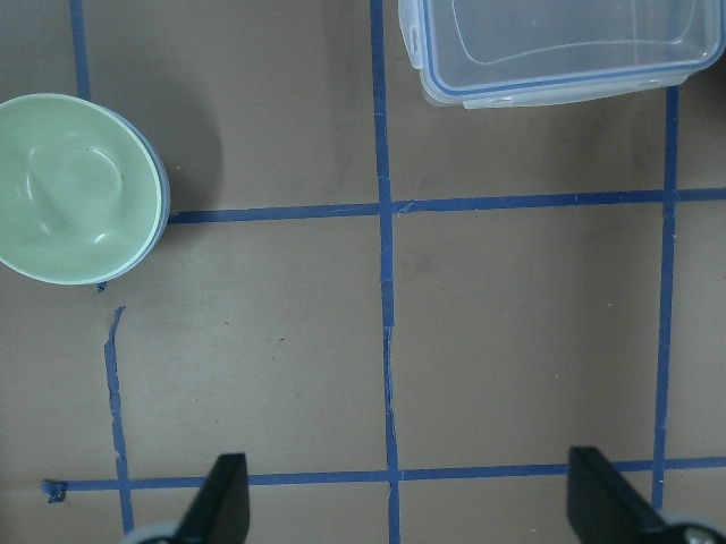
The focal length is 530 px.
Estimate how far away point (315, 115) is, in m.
0.437
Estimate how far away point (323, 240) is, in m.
0.452
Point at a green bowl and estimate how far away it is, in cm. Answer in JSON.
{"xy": [84, 184], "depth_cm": 43.3}
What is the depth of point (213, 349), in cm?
46.6
